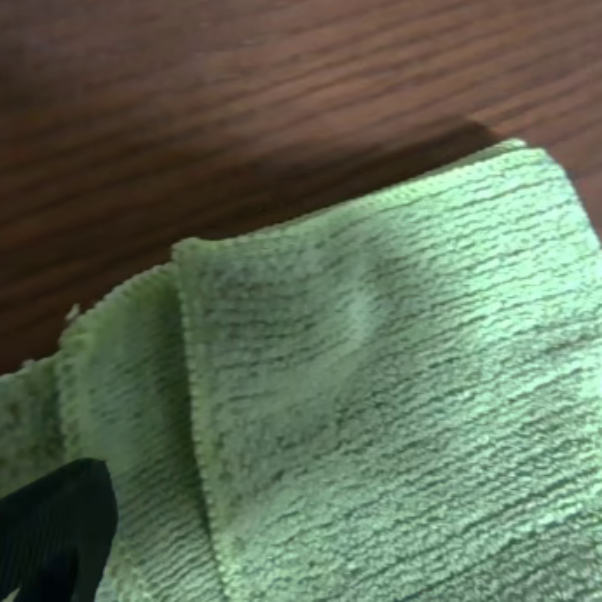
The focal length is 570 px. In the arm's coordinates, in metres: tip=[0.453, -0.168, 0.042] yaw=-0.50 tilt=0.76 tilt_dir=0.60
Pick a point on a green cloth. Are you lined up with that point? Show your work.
Green cloth: pixel (356, 395)
Going straight down, the gripper lands at: (312, 471)
Offset right in the image ≈ 0.010 m
Offset up in the image ≈ 0.016 m
Image right, in the arm's axes = (cos(yaw), sin(yaw)) = (cos(-0.50), sin(-0.50)) = (0.878, -0.479)
Image up, in the arm's axes = (-sin(yaw), cos(yaw)) = (0.479, 0.878)
Move = offset right × image right + offset up × image up = 0.010 × (0.878, -0.479) + 0.016 × (0.479, 0.878) = (0.016, 0.009) m
New position = tip + move = (0.453, -0.168) + (0.016, 0.009) = (0.469, -0.159) m
Distance to move = √(0.016² + 0.009²) = 0.018 m
Lined up (within 0.02 m)? 0.018 < 0.02, so yes
